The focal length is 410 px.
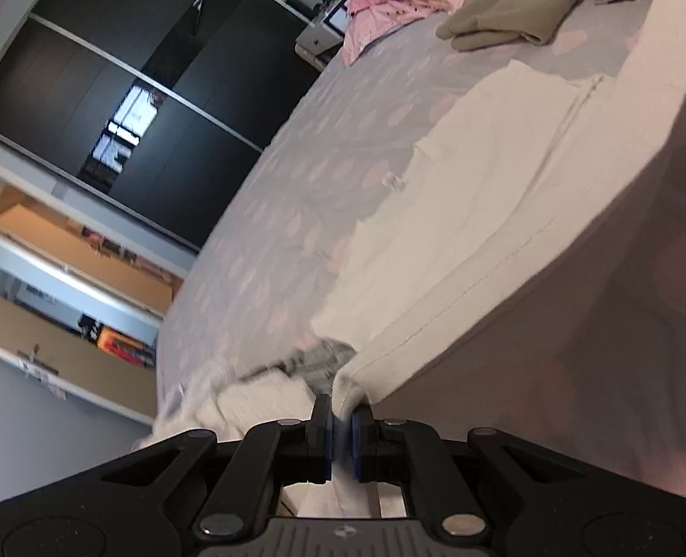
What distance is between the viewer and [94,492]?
59 millimetres

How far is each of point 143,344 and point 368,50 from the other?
329.3 cm

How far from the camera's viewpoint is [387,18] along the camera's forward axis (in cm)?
114.2

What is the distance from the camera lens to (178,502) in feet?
0.214

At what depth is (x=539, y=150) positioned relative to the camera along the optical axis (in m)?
0.430

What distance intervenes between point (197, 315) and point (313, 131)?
2.162ft

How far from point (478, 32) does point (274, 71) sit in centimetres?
199.9

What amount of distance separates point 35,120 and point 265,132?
1515 mm

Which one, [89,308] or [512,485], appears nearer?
[512,485]

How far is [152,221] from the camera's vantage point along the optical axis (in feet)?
7.694

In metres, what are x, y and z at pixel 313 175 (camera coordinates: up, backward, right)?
(0.251, -0.990, -0.071)

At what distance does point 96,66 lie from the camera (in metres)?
1.957

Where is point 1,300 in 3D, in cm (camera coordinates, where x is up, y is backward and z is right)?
(-9.1, -190.9, -210.3)

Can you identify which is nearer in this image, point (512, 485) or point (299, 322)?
point (512, 485)

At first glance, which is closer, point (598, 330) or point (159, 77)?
point (598, 330)

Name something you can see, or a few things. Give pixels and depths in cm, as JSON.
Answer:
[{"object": "wide bed", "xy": [286, 202], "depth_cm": 104.9}]

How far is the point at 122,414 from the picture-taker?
72.89 inches

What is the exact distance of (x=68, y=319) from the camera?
11.088 ft
